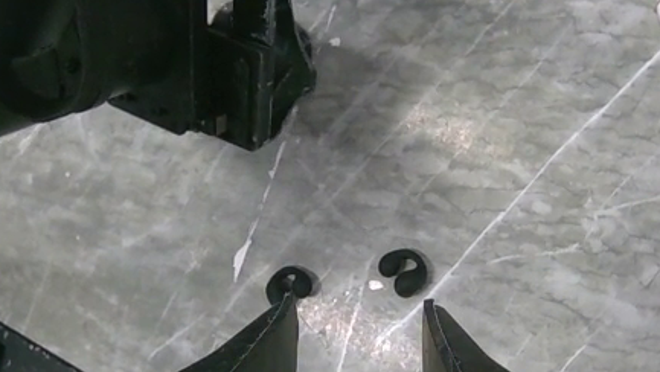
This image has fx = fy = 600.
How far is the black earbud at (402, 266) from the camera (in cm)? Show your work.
Real size ≈ 2.6 cm
Edges: (391, 251), (421, 290)
Apparent size = √((421 - 391)² + (290 - 251)²) = 49 px
Distance from the camera = focal length × real size / apparent size = 600 × 2.6 / 49 = 31.8 cm
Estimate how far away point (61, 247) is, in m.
0.407
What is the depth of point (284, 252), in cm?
35.4
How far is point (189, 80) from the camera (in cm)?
25.5
